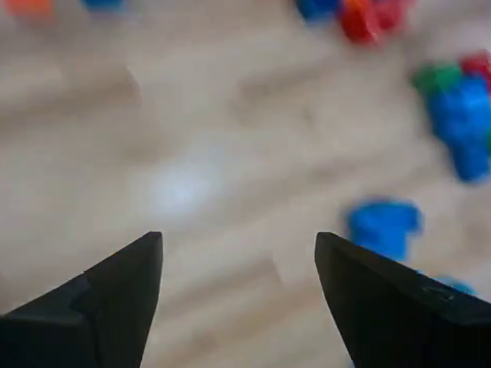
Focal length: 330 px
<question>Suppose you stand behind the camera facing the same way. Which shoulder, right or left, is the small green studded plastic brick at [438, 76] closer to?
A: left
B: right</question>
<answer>B</answer>
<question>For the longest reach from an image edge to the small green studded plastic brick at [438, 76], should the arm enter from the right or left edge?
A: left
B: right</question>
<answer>A</answer>
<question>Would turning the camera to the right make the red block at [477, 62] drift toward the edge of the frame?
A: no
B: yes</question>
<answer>A</answer>
